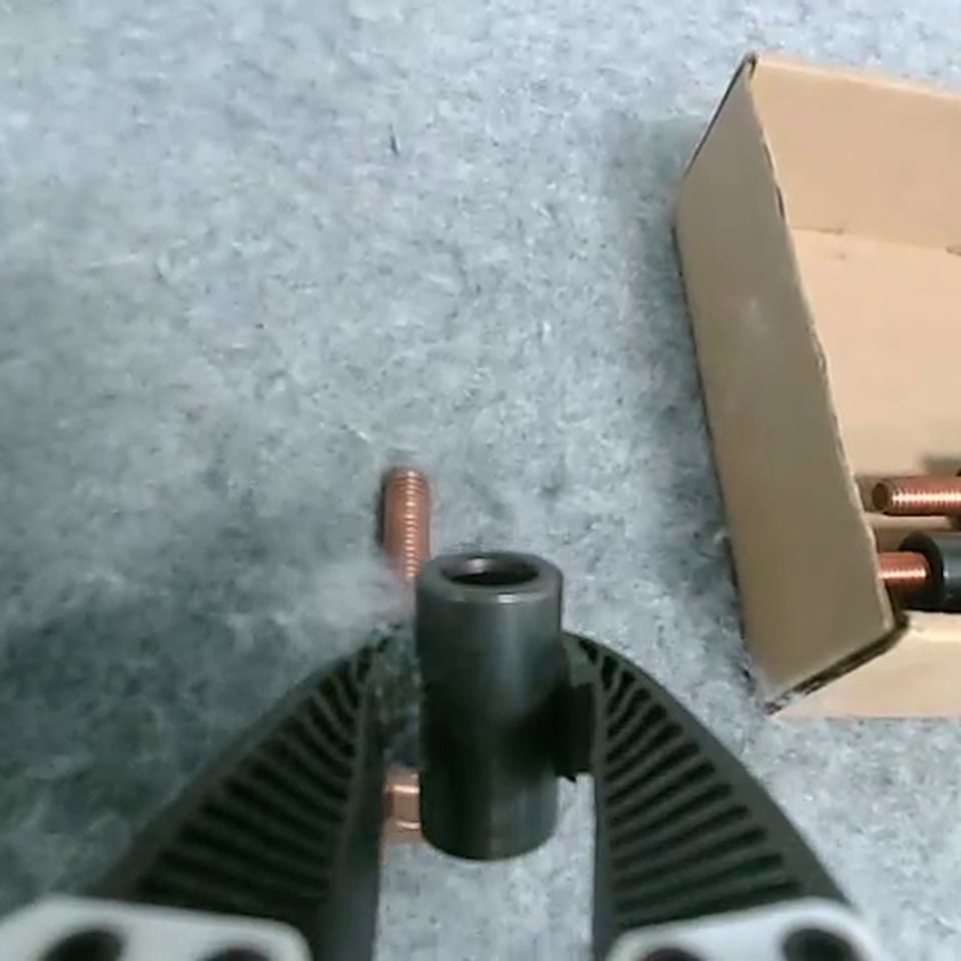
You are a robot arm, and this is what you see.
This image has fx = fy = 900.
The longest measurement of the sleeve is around 0.039 meters.
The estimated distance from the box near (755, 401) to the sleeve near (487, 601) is 0.108 meters.
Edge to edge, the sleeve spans 0.017 meters.
